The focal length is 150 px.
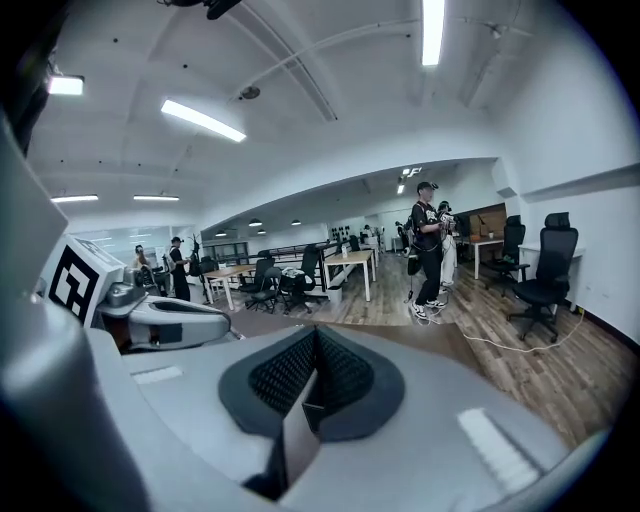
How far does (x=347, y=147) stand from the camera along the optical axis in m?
2.537

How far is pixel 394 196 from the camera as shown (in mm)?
5250

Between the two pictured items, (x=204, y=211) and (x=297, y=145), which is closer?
(x=297, y=145)

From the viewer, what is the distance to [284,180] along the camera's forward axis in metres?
3.197

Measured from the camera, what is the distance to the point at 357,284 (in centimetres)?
363.2

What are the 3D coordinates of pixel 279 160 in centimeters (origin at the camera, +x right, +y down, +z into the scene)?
(-87.0, -212.4, 313.5)

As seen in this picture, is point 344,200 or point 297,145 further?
point 344,200

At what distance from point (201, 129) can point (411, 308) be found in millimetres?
5134

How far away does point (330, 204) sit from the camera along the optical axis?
5.645 metres

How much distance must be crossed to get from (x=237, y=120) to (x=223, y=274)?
132.54 inches

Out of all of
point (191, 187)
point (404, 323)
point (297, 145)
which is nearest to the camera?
point (404, 323)

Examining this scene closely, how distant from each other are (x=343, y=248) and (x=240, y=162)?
3578mm

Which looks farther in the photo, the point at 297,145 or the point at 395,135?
the point at 297,145

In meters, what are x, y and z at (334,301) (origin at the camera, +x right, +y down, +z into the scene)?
(0.334, 0.954, 2.850)

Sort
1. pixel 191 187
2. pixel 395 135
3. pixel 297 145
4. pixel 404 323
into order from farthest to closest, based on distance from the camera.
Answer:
1. pixel 191 187
2. pixel 297 145
3. pixel 395 135
4. pixel 404 323

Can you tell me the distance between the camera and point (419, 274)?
11.248 feet

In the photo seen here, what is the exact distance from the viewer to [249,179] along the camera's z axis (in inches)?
140.29

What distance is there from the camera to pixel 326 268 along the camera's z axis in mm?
2937

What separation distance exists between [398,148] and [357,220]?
11.371 feet

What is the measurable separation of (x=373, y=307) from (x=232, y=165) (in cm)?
497.4

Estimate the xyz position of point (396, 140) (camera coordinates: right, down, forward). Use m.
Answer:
(1.413, -1.999, 2.159)

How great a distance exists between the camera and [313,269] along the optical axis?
9.642ft

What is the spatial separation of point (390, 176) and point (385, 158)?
3.271 m
